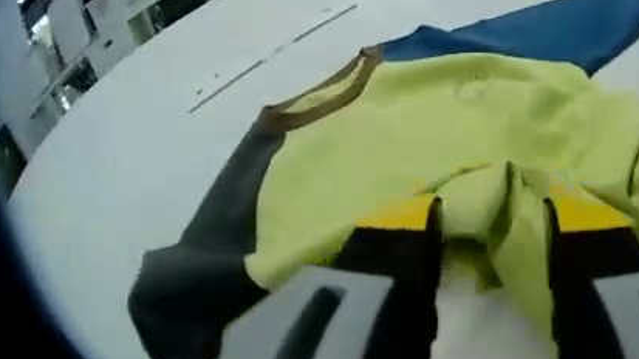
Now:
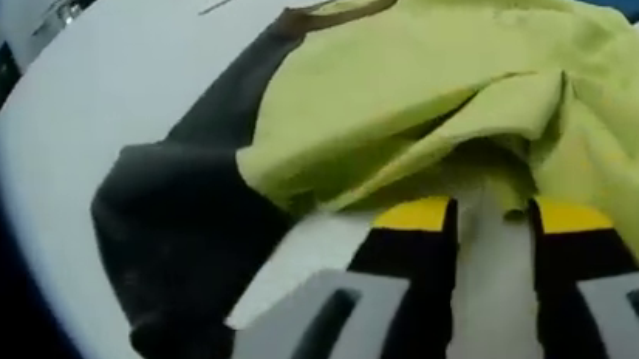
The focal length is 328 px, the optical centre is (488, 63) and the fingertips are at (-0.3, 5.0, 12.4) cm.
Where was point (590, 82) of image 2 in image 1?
[537, 170]
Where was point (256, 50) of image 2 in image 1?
[244, 153]
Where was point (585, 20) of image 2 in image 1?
[541, 87]
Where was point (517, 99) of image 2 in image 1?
[470, 197]
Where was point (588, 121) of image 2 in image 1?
[535, 211]
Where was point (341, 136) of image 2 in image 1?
[329, 240]
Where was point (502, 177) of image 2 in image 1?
[468, 260]
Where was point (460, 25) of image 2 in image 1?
[423, 107]
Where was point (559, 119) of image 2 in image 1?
[508, 211]
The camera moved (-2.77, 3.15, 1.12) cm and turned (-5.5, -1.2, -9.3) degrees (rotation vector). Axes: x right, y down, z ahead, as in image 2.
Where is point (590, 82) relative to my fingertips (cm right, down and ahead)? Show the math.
Match in image 1: (537, 170)
Lens distortion: small
Corrected for the turn = (537, 170) rotated by (5.5, 1.2, 9.3) degrees = (528, 143)
Parallax in x = 528 − 590 = -62 px
Pixels from centre = 528 − 488 = 40 px
Depth = (focal length × move right − pixels from centre × move ahead) ÷ parallax = (328 × (-2.77) − 40 × 1.12) ÷ (-62) = (-908.56 − 44.8) ÷ (-62) = -953.36 ÷ (-62) = 15.4 cm
Right of the camera = (x − centre x) × depth ÷ focal length = (590 − 488) × 15.4 ÷ 328 = 4.8 cm
Down from the camera = (y − centre y) × depth ÷ focal length = (82 − 63) × 15.4 ÷ 328 = 0.9 cm
Offset = (right, down, depth) − fingertips = (4.8, 0.9, 15.4) − (-0.3, 5.0, 12.4) = (5.1, -4.1, 3.0) cm
Would closing now pinch that exact spot? no
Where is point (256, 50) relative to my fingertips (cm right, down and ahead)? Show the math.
Match in image 1: (244, 153)
Lens distortion: too large to triangulate
Depth by eye ≈ 20.9 cm
Right of the camera ≈ -18.2 cm
Down from the camera ≈ -1.0 cm
Offset = (right, down, depth) − fingertips = (-18.2, -1.0, 20.9) − (-0.3, 5.0, 12.4) = (-17.9, -6.0, 8.5) cm
Would closing now pinch that exact spot? no
